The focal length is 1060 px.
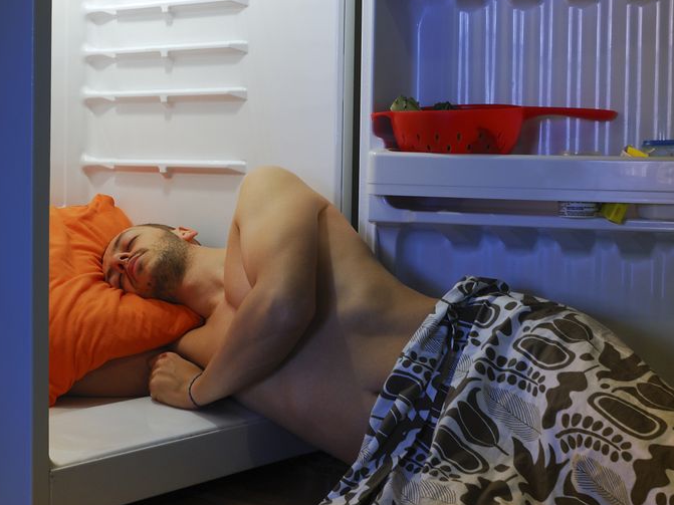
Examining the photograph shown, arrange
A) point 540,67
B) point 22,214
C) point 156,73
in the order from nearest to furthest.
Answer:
point 22,214 < point 540,67 < point 156,73

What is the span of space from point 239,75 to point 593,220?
939mm

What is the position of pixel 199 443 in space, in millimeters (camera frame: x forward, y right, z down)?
(2007, -262, 364)

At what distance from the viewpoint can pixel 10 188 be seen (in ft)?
5.50

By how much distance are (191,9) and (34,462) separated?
130 centimetres

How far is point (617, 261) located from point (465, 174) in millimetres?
347

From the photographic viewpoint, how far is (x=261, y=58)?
2468 mm

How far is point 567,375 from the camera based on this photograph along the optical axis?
1.76m

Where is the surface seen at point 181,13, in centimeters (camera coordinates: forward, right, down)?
(259, -38, -59)

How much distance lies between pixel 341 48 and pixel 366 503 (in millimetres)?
1037

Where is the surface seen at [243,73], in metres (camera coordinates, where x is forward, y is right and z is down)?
(2.50, -0.22, -0.42)

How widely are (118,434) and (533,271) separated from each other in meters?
0.88

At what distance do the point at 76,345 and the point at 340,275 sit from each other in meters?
0.56

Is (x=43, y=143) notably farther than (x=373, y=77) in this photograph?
No

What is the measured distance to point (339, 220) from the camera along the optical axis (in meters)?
2.21

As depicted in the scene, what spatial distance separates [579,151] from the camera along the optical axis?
84.2 inches

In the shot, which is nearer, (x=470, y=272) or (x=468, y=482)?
(x=468, y=482)

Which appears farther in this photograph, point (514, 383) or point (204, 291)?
point (204, 291)

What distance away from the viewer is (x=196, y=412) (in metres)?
2.14

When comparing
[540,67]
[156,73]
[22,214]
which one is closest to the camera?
[22,214]

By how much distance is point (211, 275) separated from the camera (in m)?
2.35

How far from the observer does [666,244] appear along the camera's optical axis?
209cm

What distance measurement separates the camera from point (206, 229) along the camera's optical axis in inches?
102
